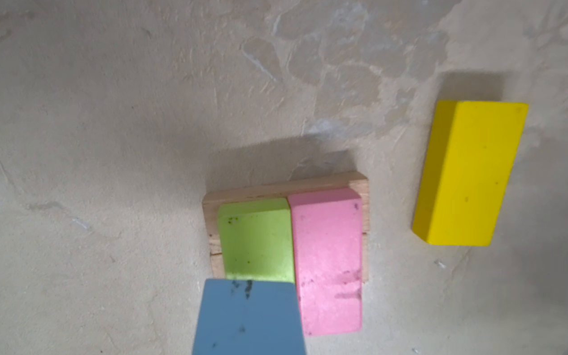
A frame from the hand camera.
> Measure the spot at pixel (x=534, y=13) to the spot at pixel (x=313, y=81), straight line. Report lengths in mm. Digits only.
95
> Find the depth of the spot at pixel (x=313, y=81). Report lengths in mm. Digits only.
141
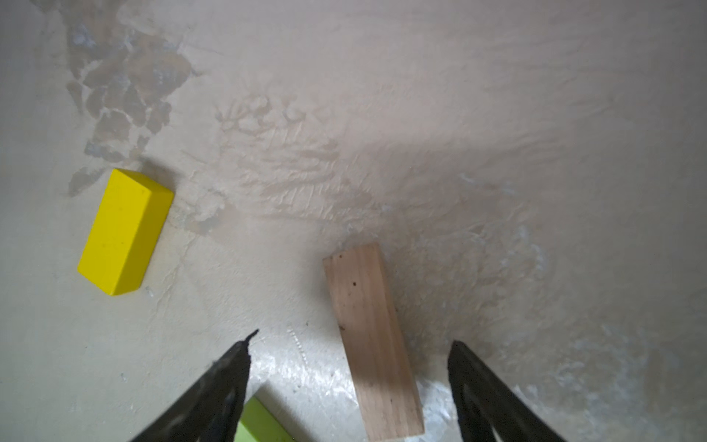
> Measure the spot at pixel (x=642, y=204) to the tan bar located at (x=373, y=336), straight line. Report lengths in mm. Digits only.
118
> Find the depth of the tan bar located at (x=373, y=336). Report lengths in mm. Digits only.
104
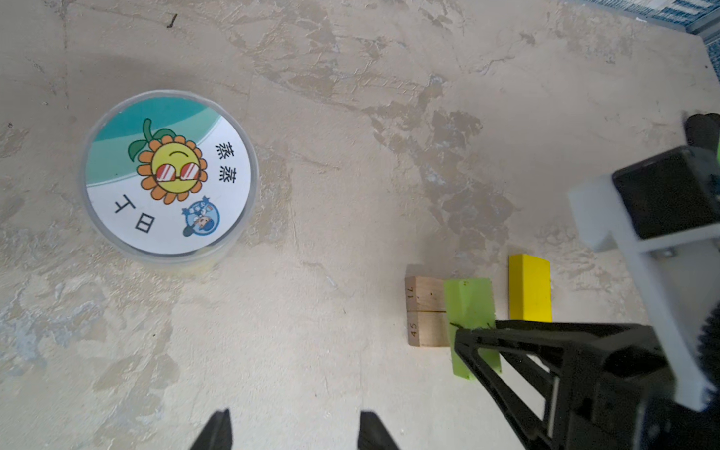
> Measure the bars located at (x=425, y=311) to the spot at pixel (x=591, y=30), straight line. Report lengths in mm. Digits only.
456
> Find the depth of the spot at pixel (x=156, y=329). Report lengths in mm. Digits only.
200
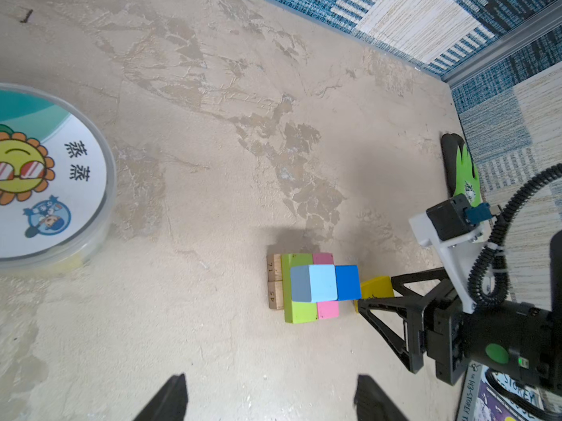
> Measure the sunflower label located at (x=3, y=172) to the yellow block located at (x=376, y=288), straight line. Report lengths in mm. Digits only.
345
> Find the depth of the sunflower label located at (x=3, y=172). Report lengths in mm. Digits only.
116
